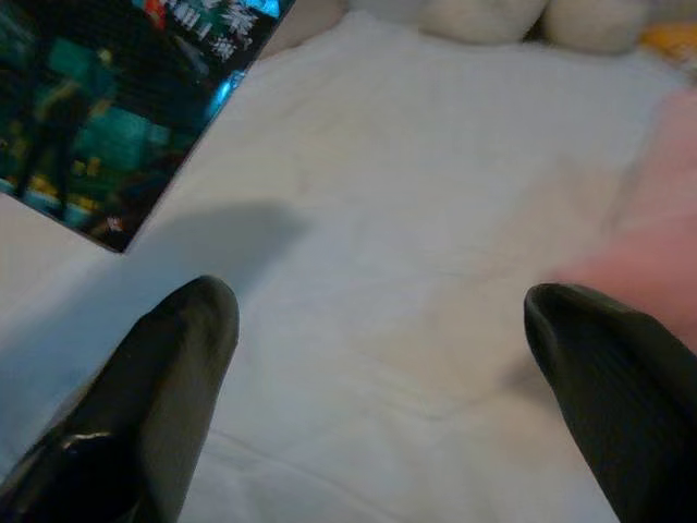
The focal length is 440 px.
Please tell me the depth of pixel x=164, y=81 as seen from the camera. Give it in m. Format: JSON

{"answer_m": 0.210}

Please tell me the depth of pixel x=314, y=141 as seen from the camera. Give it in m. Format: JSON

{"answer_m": 0.541}

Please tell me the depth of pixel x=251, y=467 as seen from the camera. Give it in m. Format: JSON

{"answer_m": 0.232}

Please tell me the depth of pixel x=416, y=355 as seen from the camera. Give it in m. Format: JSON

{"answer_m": 0.290}

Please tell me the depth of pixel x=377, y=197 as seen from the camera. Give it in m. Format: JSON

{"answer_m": 0.433}

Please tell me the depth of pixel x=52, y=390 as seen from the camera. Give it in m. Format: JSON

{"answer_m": 0.261}

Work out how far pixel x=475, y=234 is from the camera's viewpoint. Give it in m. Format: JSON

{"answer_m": 0.394}

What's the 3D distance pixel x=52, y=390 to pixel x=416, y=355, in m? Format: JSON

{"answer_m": 0.219}

